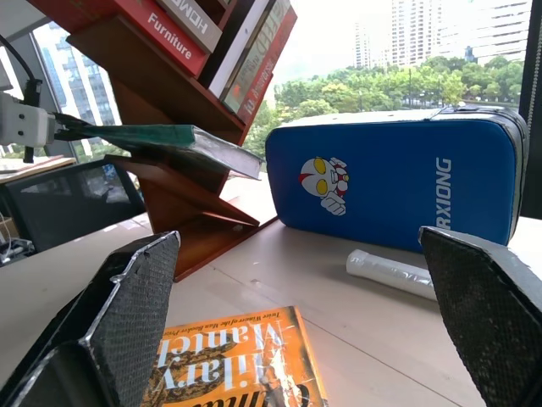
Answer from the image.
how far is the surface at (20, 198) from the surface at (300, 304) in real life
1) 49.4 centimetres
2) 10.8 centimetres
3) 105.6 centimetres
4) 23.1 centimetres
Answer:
3)
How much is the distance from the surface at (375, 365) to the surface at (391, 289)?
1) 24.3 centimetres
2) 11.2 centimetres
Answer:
2)
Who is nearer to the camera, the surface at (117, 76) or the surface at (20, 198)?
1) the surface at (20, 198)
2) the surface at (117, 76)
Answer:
2)
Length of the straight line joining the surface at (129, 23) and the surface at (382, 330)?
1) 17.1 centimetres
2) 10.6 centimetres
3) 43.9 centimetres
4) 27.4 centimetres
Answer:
3)
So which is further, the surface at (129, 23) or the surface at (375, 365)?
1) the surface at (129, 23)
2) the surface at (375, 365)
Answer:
1)
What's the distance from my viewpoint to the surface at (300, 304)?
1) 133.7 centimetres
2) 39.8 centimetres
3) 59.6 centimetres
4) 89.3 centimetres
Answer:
2)
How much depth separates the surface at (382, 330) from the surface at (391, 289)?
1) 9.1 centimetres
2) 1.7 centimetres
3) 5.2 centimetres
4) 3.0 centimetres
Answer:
3)
